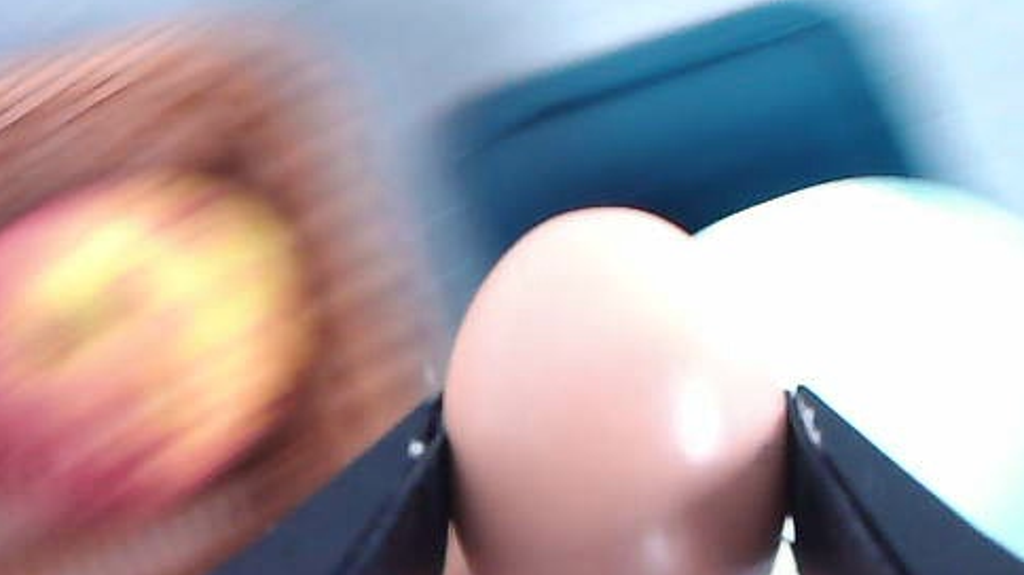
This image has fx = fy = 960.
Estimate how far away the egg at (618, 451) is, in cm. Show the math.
Physical size: about 3.8 cm
Opposite edges: (453, 451), (783, 451)
Size in the image = 783 - 453 = 330 px
Distance from the camera = focal length * physical size / size in the image = 960 * 3.8 / 330 = 11.1 cm
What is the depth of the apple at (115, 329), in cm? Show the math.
Physical size: about 7.6 cm
Opposite edges: (101, 184), (133, 510)
Size in the image = sqrt((133 - 101)^2 + (510 - 184)^2) = 328 px
Distance from the camera = focal length * physical size / size in the image = 960 * 7.6 / 328 = 22.2 cm
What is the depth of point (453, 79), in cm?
32.6
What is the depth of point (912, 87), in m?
0.36
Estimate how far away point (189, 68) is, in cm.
24.2
